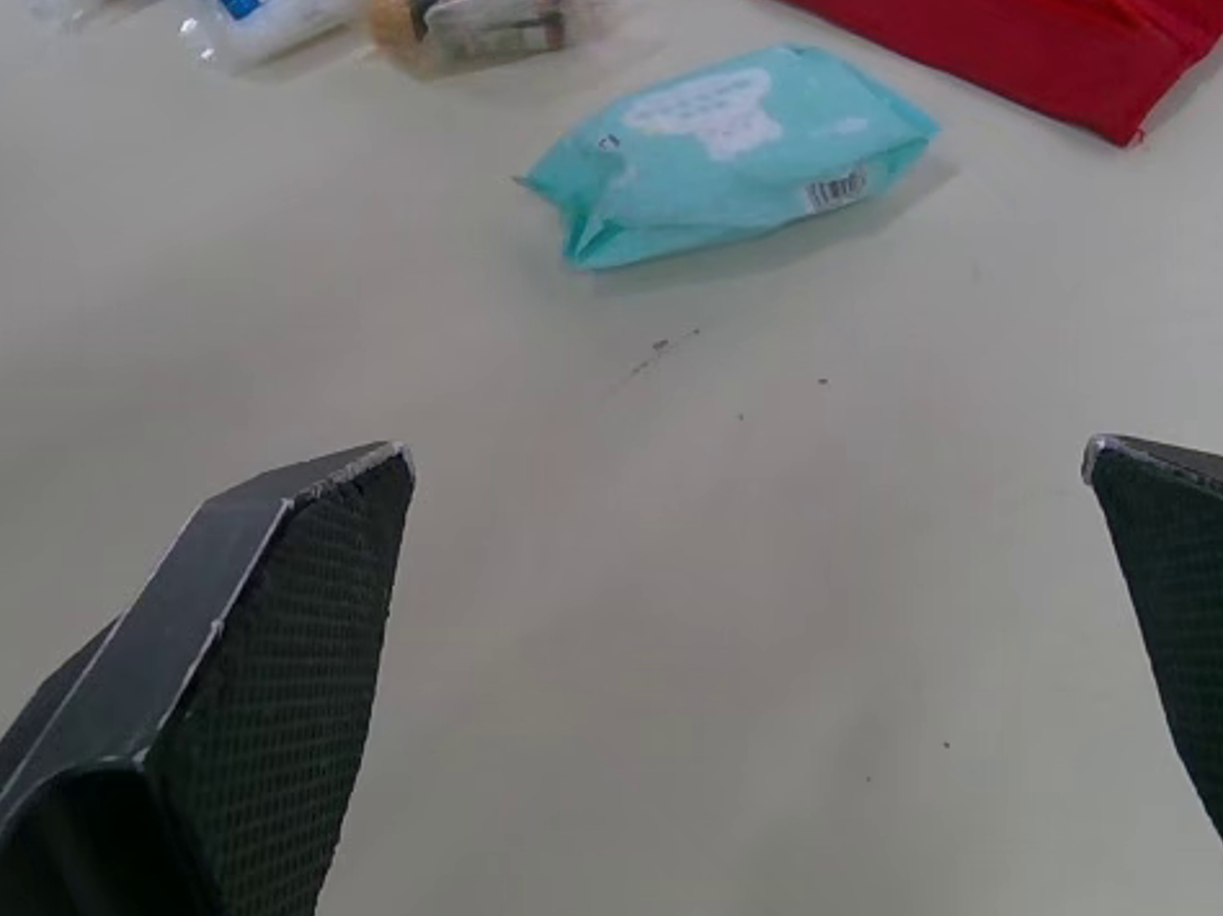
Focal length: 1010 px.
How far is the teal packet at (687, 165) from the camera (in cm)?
25.5
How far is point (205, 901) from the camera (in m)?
0.06
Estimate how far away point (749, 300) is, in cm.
23.1
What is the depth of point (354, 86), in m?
0.30
